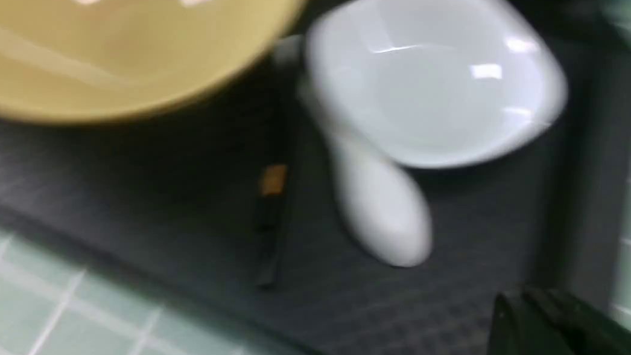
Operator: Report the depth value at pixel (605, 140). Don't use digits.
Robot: Three hundred seventeen millimetres
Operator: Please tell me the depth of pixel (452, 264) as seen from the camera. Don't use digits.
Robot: Two hundred eighty-nine millimetres
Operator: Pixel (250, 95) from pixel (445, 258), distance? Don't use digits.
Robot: One hundred fifty-three millimetres
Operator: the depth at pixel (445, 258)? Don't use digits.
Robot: Two hundred ninety millimetres
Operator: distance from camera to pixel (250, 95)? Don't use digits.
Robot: Three hundred forty millimetres
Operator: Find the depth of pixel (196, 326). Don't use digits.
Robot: Two hundred seventy-nine millimetres
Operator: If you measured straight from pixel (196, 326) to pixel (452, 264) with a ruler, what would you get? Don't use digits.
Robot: One hundred thirty-seven millimetres
